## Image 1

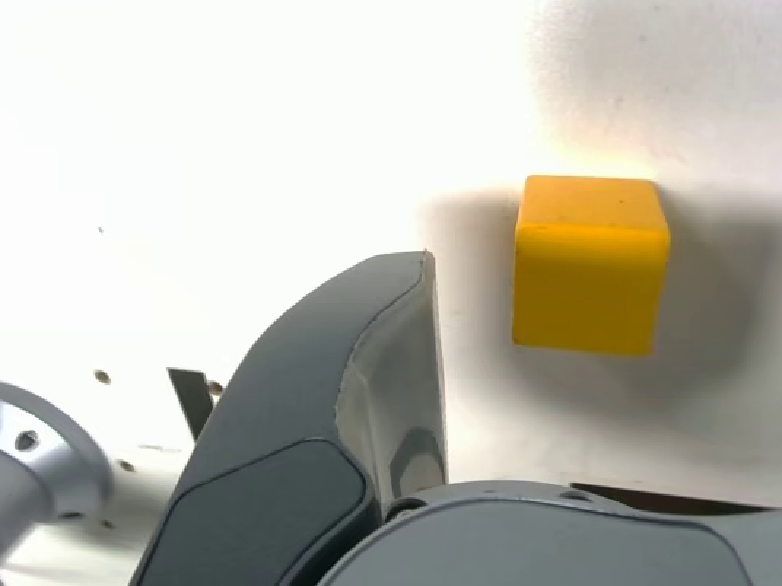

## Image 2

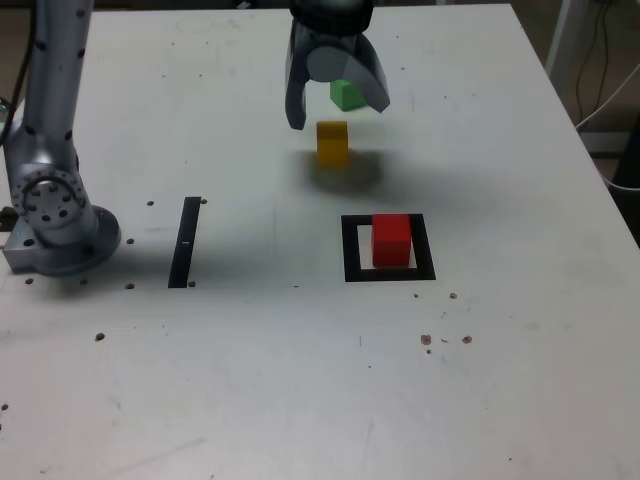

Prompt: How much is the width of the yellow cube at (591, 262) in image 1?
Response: ~4.0 cm

